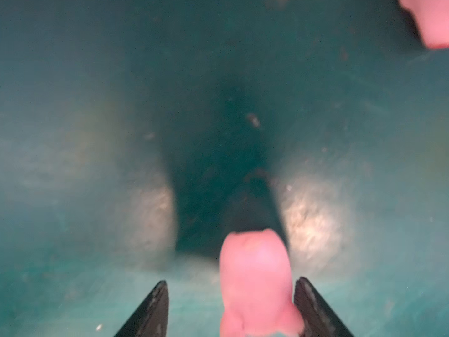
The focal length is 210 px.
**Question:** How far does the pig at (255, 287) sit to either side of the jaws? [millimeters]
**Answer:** right by 10 mm

